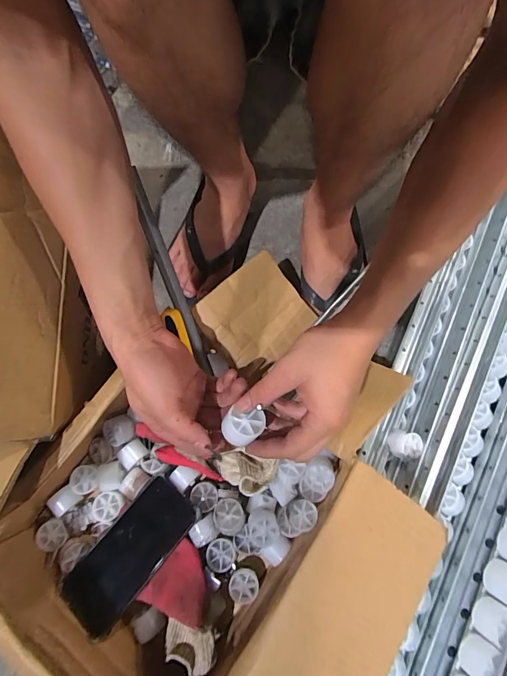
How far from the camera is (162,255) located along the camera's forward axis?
37.8 centimetres

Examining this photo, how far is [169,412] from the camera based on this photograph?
0.984ft

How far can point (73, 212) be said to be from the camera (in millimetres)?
289

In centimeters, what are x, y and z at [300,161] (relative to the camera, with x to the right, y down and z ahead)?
(8.0, -29.7, 60.2)

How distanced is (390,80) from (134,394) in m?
0.285

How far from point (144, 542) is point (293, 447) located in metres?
0.259

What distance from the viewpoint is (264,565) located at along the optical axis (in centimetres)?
44.7

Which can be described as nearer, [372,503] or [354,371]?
[354,371]

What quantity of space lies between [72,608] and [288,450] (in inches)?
12.99

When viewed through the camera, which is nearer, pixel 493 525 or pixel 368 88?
pixel 368 88

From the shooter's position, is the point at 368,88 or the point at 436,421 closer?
the point at 368,88

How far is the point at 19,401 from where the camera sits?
34.6 centimetres

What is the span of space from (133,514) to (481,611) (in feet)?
1.255

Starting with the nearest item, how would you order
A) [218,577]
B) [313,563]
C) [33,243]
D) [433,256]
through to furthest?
[433,256] → [313,563] → [33,243] → [218,577]

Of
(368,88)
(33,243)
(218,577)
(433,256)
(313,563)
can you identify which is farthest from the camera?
(218,577)

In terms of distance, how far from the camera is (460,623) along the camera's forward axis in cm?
36.0

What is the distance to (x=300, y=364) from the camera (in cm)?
28.4

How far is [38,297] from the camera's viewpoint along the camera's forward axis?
37.0cm

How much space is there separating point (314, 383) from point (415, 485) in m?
0.242

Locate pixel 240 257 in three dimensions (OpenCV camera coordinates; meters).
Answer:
(-0.020, -0.125, 0.555)

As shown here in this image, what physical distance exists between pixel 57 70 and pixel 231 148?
0.196 meters

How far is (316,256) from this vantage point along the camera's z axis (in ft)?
1.590

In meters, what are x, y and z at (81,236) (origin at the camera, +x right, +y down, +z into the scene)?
(-0.142, -0.083, 0.296)
